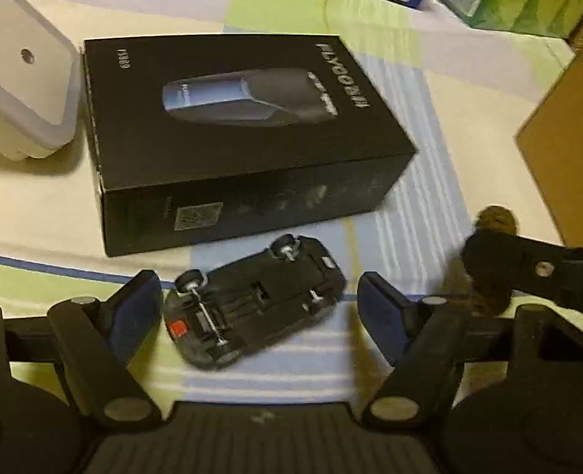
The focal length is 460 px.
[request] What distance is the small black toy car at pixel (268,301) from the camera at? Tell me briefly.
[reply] 15.0 cm from the camera.
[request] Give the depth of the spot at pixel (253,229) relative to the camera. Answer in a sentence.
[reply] I'd estimate 18.2 cm.
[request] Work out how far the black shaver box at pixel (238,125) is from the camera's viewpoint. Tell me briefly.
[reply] Roughly 15.7 cm.
